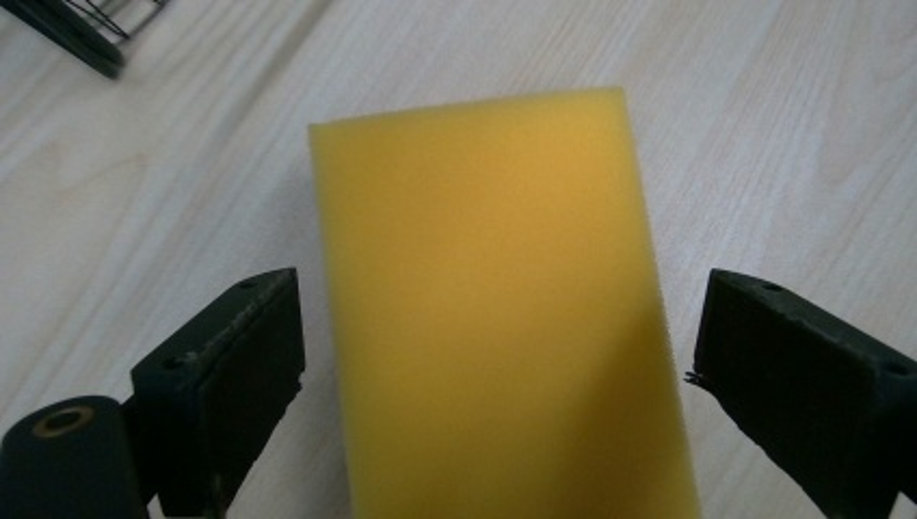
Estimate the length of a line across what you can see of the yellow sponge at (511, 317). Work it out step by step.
Actual size: about 6.8 cm
Edges: (335, 338), (658, 300)
Apparent size = sqrt((658 - 335)^2 + (338 - 300)^2) = 325 px
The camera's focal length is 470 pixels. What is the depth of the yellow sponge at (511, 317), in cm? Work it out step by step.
Distance from the camera = focal length * actual size / apparent size = 470 * 6.8 / 325 = 9.8 cm
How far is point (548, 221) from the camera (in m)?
0.099
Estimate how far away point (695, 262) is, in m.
0.133
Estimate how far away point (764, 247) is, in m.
0.135
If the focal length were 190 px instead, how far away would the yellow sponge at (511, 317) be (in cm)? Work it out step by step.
Distance from the camera = focal length * actual size / apparent size = 190 * 6.8 / 325 = 4.0 cm
